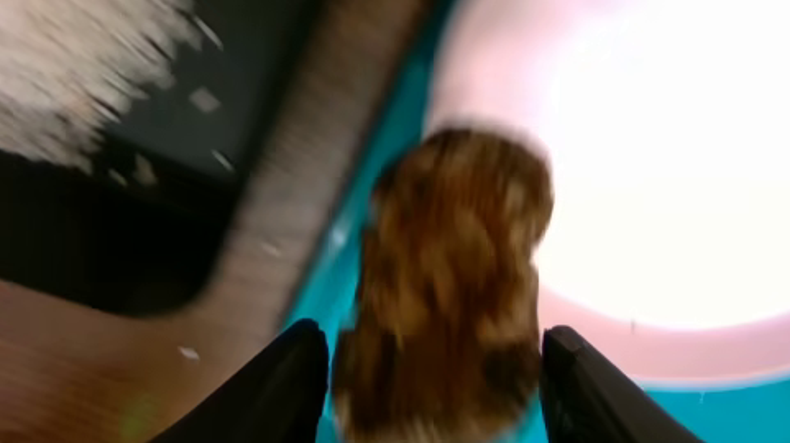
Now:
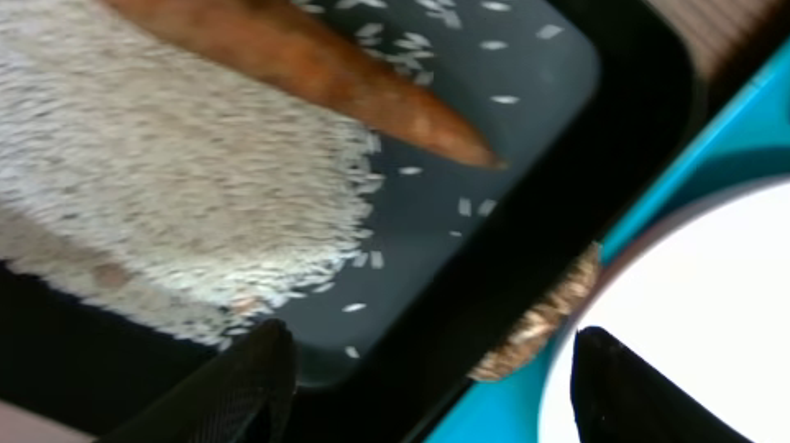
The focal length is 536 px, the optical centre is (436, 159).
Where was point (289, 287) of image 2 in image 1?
[128, 86]
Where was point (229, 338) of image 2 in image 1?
[88, 159]
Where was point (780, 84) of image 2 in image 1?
out of view
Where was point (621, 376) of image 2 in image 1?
on the gripper
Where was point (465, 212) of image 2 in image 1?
out of view
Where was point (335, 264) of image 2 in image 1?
[168, 49]
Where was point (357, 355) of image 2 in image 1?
[233, 168]
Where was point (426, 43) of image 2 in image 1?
out of view
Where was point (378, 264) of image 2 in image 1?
[219, 44]
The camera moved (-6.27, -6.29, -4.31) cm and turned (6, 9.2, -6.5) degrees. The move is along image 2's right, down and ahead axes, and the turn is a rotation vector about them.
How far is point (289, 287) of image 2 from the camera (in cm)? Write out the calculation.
Same point in image 1: (128, 86)
Lens distortion: small
Corrected for the turn = (128, 86) rotated by (-6, -9.2, 6.5) degrees = (15, 95)
Disparity in x = 15 − 289 = -274 px
Pixels from centre = 15 − 436 = -421 px
Depth = (focal length × move right − pixels from centre × move ahead) / disparity = (536 × (-6.27) − (-421) × (-4.31)) / (-274) = (-3360.72 − 1814.51) / (-274) = -5175.23 / (-274) = 18.9 cm
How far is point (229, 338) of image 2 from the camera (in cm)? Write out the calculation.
Same point in image 1: (88, 159)
Lens distortion: small
Corrected for the turn = (88, 159) rotated by (-6, -9.2, 6.5) degrees = (-51, 169)
Disparity in x = -51 − 229 = -280 px
Pixels from centre = -51 − 436 = -487 px
Depth = (focal length × move right − pixels from centre × move ahead) / disparity = (536 × (-6.27) − (-487) × (-4.31)) / (-280) = (-3360.72 − 2098.97) / (-280) = -5459.69 / (-280) = 19.5 cm
